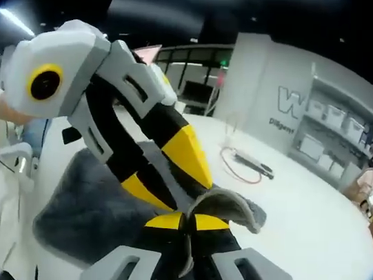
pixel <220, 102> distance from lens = 8.9 ft
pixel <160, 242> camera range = 0.2 ft
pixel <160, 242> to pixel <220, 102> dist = 9.4 ft
